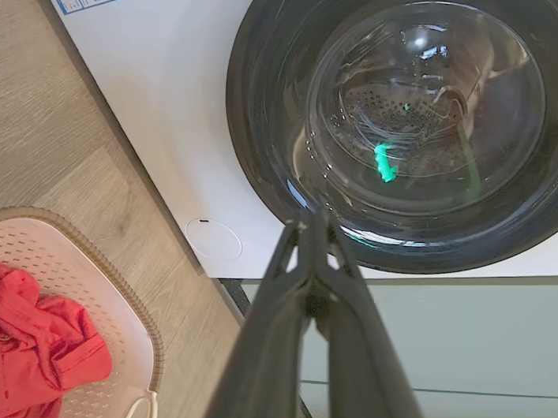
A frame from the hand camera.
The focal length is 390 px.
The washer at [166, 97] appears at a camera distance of 559 mm.
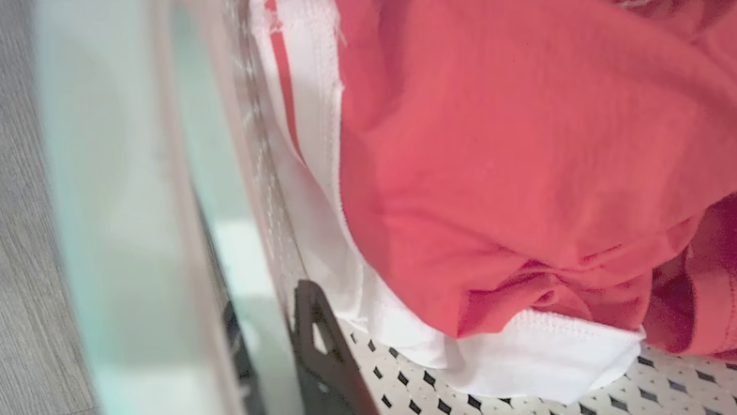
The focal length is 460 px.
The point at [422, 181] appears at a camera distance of 136 mm.
